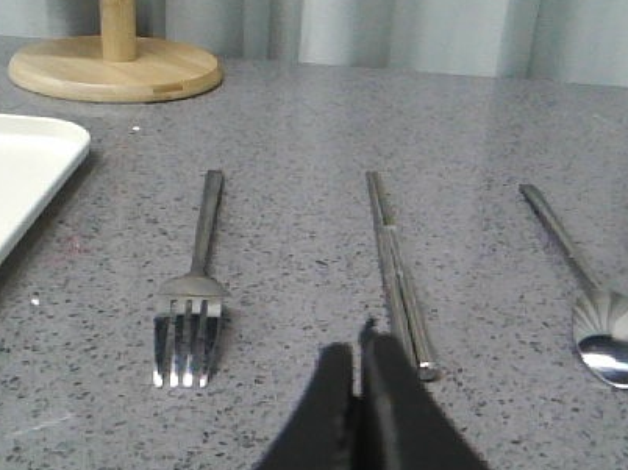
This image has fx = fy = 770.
Relative to the end effector, the fork at (194, 294) falls on the left.
The spoon appears at a camera distance of 296 mm.
Ignoring sideways offset, the fork at (194, 294) is ahead of the fingertips along the gripper's pointing direction by 161 mm.
To line the gripper up with the spoon, it needs to move 101 mm to the right.
